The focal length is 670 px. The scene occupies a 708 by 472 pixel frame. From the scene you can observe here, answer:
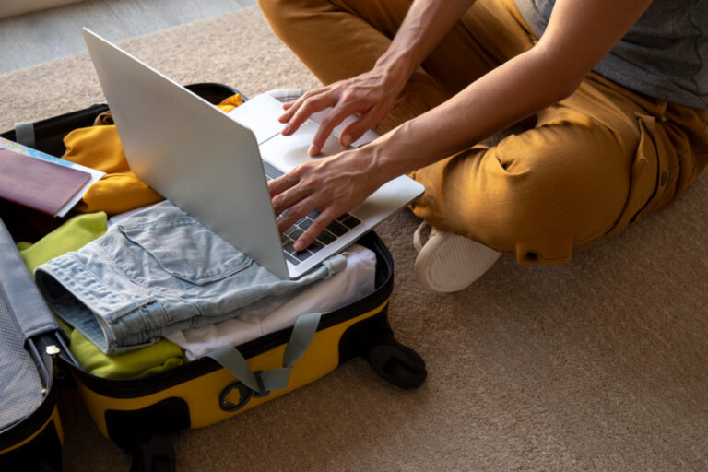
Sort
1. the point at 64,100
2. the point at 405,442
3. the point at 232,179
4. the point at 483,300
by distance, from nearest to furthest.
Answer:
the point at 232,179, the point at 405,442, the point at 483,300, the point at 64,100

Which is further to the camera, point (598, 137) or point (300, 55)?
point (300, 55)

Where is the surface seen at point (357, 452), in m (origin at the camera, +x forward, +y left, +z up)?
(1.03, 0.00, -0.33)

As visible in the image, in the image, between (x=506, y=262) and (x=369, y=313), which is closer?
(x=369, y=313)

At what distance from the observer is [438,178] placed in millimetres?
1169

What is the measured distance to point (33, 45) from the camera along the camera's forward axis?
1.76 metres

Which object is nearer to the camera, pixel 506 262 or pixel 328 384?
pixel 328 384

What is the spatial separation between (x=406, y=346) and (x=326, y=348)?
167 mm

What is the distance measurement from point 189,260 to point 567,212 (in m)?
0.60

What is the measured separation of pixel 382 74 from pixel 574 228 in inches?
16.8

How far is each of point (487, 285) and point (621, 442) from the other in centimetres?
36

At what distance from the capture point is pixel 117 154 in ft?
3.92

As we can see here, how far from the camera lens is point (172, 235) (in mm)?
1047

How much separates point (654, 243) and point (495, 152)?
1.58 feet

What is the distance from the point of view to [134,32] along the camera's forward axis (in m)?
1.83

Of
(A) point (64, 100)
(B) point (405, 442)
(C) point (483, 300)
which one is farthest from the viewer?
(A) point (64, 100)

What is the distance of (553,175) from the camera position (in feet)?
3.46

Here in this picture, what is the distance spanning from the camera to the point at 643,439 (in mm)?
1073

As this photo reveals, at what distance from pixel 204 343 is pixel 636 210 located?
78cm

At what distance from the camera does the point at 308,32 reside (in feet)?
4.37

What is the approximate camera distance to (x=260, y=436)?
1042mm

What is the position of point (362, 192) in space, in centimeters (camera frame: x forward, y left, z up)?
(102, -1, 7)

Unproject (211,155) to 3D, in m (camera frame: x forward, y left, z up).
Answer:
(0.89, 0.19, 0.11)
